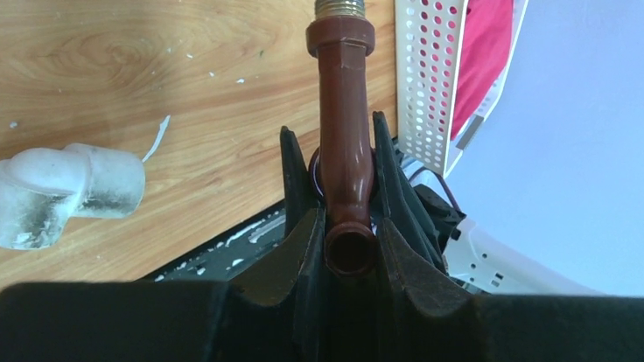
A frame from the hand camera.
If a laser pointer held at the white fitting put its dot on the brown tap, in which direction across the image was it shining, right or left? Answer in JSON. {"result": "right"}
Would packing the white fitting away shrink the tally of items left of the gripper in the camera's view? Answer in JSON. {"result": "yes"}
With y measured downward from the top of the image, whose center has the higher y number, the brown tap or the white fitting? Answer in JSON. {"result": "the white fitting"}
